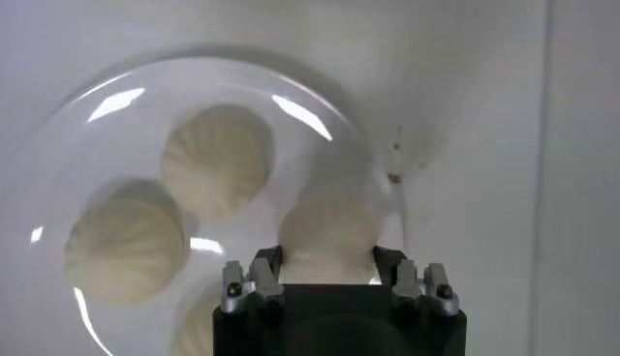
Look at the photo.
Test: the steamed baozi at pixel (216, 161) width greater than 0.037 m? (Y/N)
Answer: Y
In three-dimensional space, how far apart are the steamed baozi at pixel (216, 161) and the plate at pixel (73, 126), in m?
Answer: 0.115 m
